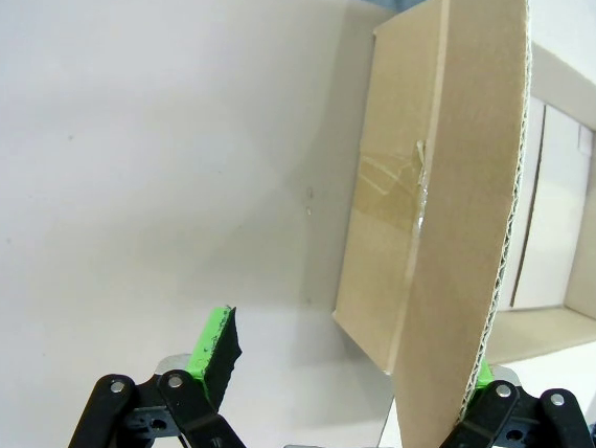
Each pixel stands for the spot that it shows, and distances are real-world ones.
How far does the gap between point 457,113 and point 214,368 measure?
149 mm

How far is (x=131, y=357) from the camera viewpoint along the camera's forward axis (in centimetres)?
28.5

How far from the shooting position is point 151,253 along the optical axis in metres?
0.276

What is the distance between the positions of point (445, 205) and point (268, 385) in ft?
0.790

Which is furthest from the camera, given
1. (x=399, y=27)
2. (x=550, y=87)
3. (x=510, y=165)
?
(x=550, y=87)

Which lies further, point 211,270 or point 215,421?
point 211,270

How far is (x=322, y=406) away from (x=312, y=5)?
0.363 metres

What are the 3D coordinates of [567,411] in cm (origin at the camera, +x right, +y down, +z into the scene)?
(7.6, 5.3, 7.9)

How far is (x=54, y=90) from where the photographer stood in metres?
0.233

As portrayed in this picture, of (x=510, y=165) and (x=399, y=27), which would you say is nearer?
(x=510, y=165)

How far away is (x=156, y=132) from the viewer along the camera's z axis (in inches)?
10.30

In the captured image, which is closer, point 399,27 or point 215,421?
point 215,421

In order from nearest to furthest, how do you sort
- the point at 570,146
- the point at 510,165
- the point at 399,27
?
1. the point at 510,165
2. the point at 399,27
3. the point at 570,146

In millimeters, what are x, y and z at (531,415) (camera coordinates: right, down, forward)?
(69, 57, 88)

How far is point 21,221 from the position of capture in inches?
9.54

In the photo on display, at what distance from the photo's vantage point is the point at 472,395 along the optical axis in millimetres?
108

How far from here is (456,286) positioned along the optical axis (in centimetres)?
13.8

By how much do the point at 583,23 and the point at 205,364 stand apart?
15.71 inches

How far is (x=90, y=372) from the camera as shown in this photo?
27.7cm

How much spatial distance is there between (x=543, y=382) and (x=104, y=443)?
0.370 meters

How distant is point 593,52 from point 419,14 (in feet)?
0.653

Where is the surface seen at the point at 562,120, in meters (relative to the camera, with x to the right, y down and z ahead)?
(0.313, -0.124, 0.365)

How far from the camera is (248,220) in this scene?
0.958ft
